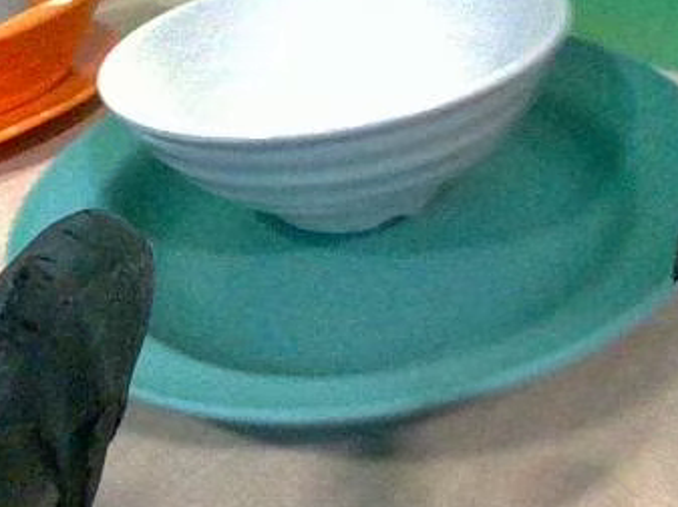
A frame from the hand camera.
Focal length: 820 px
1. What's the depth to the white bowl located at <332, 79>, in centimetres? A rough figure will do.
Around 32 cm
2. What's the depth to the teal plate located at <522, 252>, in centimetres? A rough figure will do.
Around 24 cm
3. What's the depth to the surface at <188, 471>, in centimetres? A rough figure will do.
Around 20 cm
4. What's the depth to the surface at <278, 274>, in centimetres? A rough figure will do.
Around 25 cm
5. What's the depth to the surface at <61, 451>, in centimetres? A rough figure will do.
Around 7 cm
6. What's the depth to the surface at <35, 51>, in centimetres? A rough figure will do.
Around 37 cm
